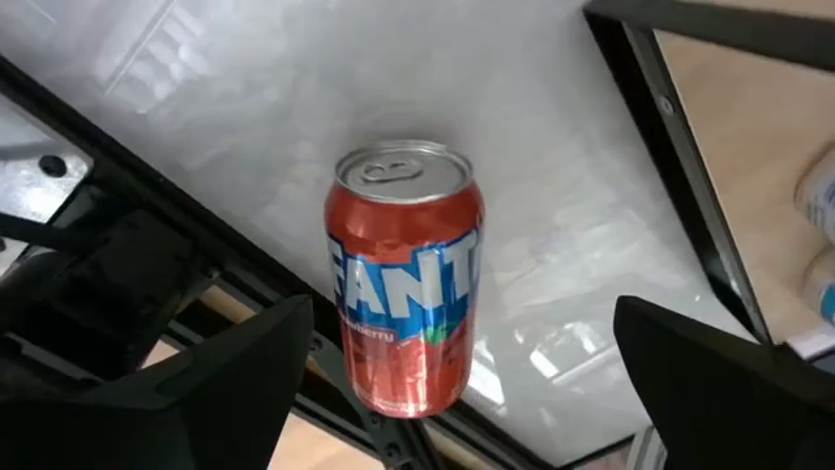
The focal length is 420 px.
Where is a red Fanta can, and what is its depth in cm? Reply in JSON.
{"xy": [405, 282], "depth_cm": 14.4}
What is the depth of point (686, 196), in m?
0.193
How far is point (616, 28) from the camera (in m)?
0.153
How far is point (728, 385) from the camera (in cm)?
7.1
